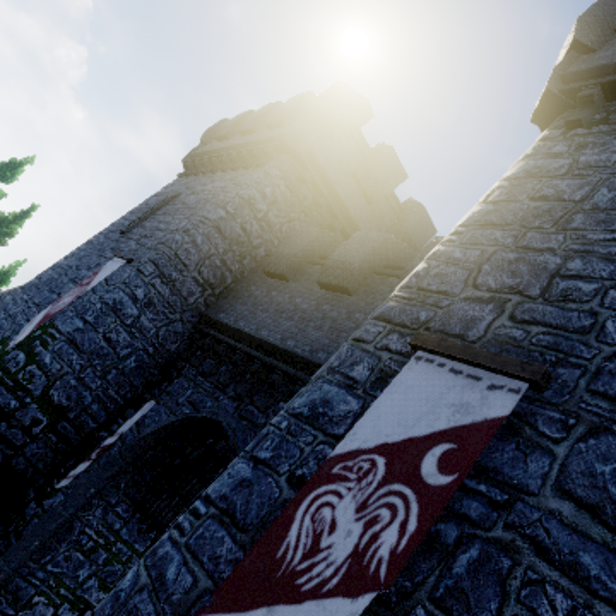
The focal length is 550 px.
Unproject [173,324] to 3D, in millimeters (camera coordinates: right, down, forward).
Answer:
(-3840, 344, 16807)

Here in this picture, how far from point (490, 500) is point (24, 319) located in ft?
56.5

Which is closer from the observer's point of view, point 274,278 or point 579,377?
point 579,377

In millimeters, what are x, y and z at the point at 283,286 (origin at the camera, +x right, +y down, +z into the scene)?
(-635, -681, 15482)

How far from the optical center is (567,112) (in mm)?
9057

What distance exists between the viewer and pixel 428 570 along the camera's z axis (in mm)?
4400

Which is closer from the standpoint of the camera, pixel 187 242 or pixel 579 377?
pixel 579 377

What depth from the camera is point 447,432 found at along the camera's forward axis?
5157 millimetres

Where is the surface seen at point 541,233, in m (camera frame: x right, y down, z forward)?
(3.04, -0.97, 6.76)

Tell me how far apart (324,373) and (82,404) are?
10.9m

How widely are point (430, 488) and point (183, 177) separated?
881 inches

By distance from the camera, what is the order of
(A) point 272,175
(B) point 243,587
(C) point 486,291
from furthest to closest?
(A) point 272,175 → (C) point 486,291 → (B) point 243,587

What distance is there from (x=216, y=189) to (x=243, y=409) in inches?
364

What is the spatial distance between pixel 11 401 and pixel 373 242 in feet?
32.4

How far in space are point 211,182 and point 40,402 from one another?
9402 mm

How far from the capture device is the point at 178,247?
54.3 ft

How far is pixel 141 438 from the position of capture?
45.6 feet

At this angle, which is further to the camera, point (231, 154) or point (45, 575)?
point (231, 154)

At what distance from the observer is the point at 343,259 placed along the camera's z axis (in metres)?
13.5

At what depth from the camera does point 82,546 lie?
1405 centimetres

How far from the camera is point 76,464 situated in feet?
49.7

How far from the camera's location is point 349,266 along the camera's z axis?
43.1ft

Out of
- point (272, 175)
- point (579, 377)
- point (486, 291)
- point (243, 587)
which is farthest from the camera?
point (272, 175)
